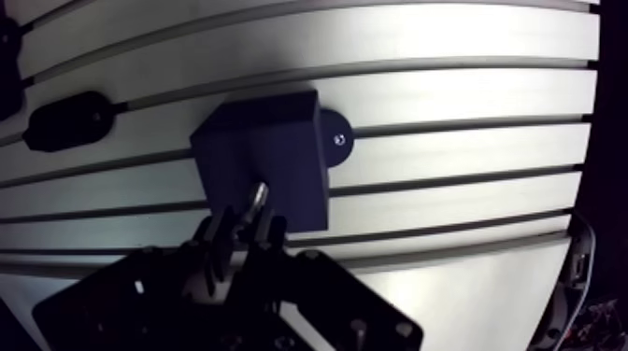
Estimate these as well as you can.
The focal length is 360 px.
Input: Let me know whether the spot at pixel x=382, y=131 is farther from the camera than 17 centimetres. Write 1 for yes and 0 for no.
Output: 1
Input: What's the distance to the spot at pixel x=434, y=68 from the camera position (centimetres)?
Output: About 24.8 centimetres.
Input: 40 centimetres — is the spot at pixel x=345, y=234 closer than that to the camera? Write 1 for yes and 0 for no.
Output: 1
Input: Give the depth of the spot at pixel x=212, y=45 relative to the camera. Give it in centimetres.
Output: About 24.3 centimetres.
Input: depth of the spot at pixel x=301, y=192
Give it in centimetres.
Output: About 21.8 centimetres.
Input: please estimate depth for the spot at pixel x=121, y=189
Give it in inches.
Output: About 12.0 inches.
